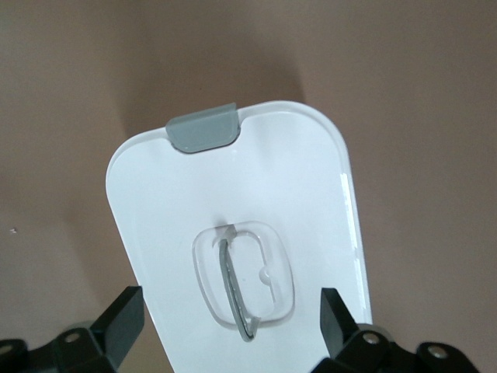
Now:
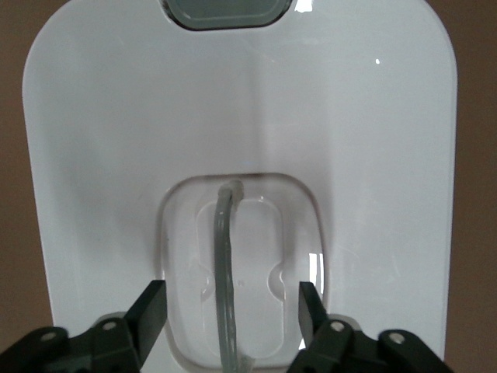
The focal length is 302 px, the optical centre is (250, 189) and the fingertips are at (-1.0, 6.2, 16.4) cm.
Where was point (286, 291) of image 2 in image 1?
[271, 280]
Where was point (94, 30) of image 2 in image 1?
[137, 162]
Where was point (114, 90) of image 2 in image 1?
[154, 191]
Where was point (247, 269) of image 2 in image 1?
[246, 272]
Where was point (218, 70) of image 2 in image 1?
[208, 172]
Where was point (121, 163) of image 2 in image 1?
[166, 228]
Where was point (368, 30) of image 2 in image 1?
[287, 140]
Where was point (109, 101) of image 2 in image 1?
[152, 197]
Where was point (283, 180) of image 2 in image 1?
[257, 223]
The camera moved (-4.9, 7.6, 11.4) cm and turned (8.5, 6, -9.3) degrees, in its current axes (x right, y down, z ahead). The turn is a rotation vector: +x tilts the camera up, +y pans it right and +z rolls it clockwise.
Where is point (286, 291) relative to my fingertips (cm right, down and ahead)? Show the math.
In image 1: (271, 280)
Lens distortion: small
Without the rotation = (271, 280) rotated by (-8.5, -6, 9.3) degrees = (220, 331)
Parallax in x = 220 − 286 = -66 px
Pixels from centre = 220 − 250 = -30 px
Depth = (focal length × move right − pixels from centre × move ahead) ÷ parallax = (302 × (-4.9) − (-30) × 11.4) ÷ (-66) = (-1479.8 − (-342)) ÷ (-66) = -1137.8 ÷ (-66) = 17.2 cm
Right of the camera = (x − centre x) × depth ÷ focal length = (286 − 250) × 17.2 ÷ 302 = 2.1 cm
Down from the camera = (y − centre y) × depth ÷ focal length = (291 − 189) × 17.2 ÷ 302 = 5.8 cm
Offset = (right, down, depth) − fingertips = (2.1, 5.8, 17.2) − (-1.0, 6.2, 16.4) = (3.1, -0.4, 0.8) cm
Is that point where the fingertips would close? maybe
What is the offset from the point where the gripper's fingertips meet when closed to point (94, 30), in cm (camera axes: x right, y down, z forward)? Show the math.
In image 1: (137, 162)
Lens distortion: small
Without the rotation = (137, 162) rotated by (-8.5, -6, 9.3) degrees = (103, 185)
Parallax in y = 185 − 30 = 155 px
Pixels from centre = 185 − 189 = -4 px
Depth = (focal length × move down − pixels from centre × move ahead) ÷ parallax = (302 × 7.6 − (-4) × 11.4) ÷ 155 = (2295.2 − (-45.6)) ÷ 155 = 2340.8 ÷ 155 = 15.1 cm
Right of the camera ≈ -7.9 cm
Down from the camera ≈ -8.0 cm
Offset = (right, down, depth) − fingertips = (-7.9, -8.0, 15.1) − (-1.0, 6.2, 16.4) = (-6.9, -14.2, -1.3) cm
Is that point where the fingertips would close? no
